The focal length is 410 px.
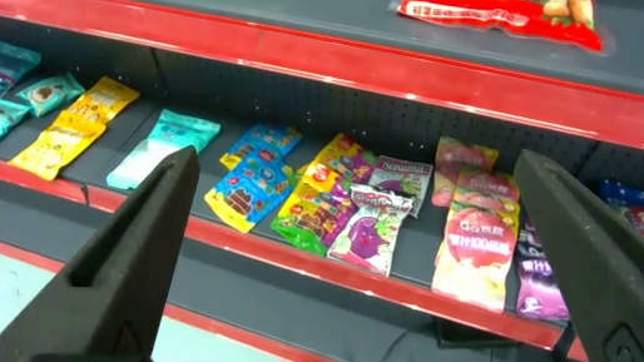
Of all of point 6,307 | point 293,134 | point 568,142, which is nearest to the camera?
point 568,142

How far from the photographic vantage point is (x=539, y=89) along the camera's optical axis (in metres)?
0.324

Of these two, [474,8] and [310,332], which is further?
[310,332]

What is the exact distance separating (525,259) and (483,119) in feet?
0.833

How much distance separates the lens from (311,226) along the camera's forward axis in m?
0.685

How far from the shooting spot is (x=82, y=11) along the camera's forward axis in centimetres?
43.0

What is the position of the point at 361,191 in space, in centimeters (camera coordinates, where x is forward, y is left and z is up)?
(72.1, -7.1, -1.9)

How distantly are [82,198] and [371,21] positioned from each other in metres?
0.711

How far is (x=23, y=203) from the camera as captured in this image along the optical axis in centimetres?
137.9

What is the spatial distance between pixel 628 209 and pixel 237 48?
0.686 metres

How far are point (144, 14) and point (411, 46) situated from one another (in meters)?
0.263

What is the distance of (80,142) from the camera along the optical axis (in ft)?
2.817

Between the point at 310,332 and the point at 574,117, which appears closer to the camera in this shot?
the point at 574,117

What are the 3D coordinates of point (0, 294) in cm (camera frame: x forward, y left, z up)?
(138.5, 107.2, -38.1)

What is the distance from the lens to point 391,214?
2.253 feet

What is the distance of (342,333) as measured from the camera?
3.148ft

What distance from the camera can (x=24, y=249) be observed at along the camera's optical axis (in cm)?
128.3

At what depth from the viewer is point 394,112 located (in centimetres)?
77.7

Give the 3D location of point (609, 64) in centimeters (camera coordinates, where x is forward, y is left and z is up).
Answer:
(32.8, -23.5, 9.5)

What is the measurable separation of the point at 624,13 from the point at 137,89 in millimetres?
927

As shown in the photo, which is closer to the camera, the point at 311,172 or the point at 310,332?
the point at 311,172

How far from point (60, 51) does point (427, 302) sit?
98.5 centimetres

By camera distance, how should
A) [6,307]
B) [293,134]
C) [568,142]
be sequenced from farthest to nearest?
[6,307]
[293,134]
[568,142]
